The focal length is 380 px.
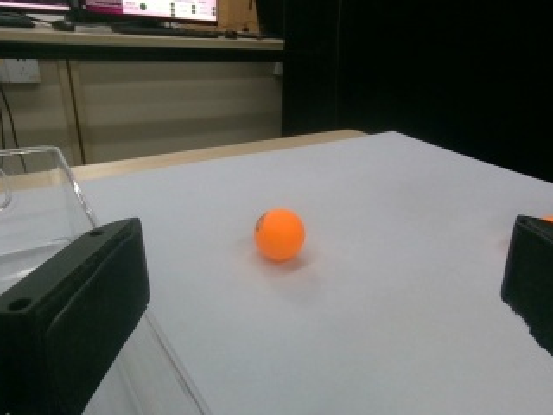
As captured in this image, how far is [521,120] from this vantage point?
0.848 m

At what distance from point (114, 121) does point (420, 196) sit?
1343mm

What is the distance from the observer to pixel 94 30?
1283 mm

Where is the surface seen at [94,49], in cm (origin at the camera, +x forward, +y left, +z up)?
(122.2, 58.8, 51.1)

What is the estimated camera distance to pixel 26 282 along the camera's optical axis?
2.42 inches

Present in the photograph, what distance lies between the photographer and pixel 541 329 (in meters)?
0.073

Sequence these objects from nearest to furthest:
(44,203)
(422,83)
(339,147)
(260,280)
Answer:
1. (260,280)
2. (44,203)
3. (339,147)
4. (422,83)

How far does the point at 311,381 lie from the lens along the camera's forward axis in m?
0.203

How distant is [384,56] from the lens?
1.194 meters

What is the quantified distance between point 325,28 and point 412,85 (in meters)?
0.418

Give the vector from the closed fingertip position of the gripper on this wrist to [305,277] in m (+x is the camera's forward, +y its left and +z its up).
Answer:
(0.171, -0.009, -0.046)

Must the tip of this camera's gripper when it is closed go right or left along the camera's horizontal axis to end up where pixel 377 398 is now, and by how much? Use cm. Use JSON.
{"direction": "right", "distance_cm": 4.1}

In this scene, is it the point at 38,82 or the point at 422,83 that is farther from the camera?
the point at 38,82

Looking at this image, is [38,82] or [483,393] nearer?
[483,393]

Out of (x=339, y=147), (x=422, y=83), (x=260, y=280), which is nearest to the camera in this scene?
(x=260, y=280)

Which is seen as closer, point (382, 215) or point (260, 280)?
point (260, 280)

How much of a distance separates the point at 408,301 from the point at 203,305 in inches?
5.70

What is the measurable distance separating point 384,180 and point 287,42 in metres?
1.002

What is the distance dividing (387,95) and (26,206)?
1109mm

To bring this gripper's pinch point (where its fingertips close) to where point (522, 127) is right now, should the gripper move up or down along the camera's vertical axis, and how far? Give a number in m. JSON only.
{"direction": "up", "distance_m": 0.194}

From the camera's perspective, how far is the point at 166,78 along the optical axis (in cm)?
151.4

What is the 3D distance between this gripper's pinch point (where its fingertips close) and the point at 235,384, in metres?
0.126

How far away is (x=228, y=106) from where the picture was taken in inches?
67.53

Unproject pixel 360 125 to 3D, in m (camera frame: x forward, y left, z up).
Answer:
(1.364, -0.307, 0.300)

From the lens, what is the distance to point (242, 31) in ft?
6.412

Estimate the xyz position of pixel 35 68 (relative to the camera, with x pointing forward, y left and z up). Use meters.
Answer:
(1.221, 0.775, 0.448)

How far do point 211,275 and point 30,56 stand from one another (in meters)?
1.246
